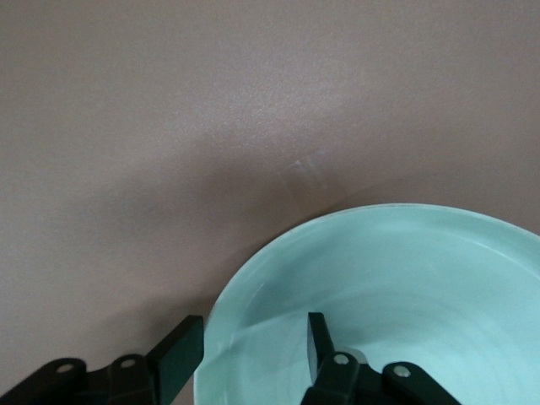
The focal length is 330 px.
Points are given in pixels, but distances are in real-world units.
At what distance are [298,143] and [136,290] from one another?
106 mm

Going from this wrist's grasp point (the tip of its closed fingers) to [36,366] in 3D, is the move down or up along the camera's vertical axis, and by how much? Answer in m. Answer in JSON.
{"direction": "down", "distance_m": 0.020}

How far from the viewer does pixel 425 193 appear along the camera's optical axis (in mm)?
156

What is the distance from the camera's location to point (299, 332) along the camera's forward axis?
0.506 ft

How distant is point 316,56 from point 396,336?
0.439 feet

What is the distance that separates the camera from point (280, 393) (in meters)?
0.160

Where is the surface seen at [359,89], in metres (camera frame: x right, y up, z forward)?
(0.039, 0.053, 0.148)

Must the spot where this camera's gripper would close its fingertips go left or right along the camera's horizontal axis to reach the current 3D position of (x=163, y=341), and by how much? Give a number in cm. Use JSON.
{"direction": "left", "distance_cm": 3.3}

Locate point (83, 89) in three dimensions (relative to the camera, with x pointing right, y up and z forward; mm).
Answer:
(-85, 53, 145)

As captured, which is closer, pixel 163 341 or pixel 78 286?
pixel 163 341

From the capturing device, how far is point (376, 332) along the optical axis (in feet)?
0.501

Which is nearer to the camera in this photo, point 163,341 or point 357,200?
point 163,341

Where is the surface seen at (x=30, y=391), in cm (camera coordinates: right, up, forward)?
(-7.1, -5.4, 9.5)

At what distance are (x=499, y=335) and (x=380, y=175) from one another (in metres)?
0.093

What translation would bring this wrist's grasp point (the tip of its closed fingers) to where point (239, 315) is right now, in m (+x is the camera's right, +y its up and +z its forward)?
(-0.005, 0.012, -0.014)

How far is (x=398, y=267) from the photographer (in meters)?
0.145

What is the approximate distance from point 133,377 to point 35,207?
0.330 ft

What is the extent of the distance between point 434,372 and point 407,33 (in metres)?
0.158

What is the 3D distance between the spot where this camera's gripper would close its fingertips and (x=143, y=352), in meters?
0.058

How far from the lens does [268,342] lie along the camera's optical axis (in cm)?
15.5

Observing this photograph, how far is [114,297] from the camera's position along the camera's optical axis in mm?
161

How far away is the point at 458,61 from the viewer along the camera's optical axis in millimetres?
147

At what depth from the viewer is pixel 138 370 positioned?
0.348 ft

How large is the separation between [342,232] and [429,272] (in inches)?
1.75
